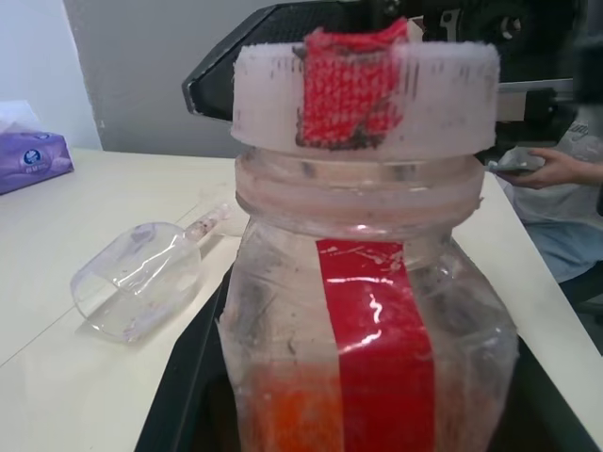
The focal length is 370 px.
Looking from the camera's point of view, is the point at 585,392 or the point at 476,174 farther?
the point at 585,392

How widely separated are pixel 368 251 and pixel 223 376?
0.104 ft

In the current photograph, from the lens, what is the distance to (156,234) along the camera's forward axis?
11.53 inches

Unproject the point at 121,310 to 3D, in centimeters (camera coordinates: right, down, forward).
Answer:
(-14.1, 6.5, 29.0)

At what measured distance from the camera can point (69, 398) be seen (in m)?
0.23

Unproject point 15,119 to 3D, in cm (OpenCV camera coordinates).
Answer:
(-45.3, -17.2, 58.5)

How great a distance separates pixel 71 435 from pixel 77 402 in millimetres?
23

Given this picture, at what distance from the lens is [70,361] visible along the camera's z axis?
0.26 meters

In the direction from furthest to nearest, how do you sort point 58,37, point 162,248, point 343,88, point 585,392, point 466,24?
point 58,37 → point 162,248 → point 585,392 → point 466,24 → point 343,88

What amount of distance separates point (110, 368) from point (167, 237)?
0.331ft

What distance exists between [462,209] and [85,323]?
30.6cm

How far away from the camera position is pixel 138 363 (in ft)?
0.82

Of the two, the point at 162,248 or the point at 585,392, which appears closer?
the point at 585,392

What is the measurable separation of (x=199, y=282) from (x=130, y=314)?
60mm

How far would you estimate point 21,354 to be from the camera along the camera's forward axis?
0.858 feet

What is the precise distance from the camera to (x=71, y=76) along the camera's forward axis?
2.457 ft

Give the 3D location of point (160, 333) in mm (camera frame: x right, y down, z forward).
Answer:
(-103, 79, 273)

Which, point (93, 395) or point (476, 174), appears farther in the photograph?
point (93, 395)

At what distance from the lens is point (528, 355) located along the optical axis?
69 millimetres

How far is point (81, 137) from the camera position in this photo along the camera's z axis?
2.592ft

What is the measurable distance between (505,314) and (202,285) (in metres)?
0.29

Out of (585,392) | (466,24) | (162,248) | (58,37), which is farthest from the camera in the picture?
(58,37)

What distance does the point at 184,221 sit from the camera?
43.6 centimetres
